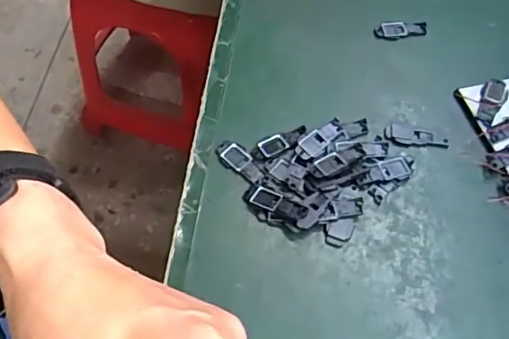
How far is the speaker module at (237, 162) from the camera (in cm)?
34.6
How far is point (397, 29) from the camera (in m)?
0.411
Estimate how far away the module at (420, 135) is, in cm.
35.8
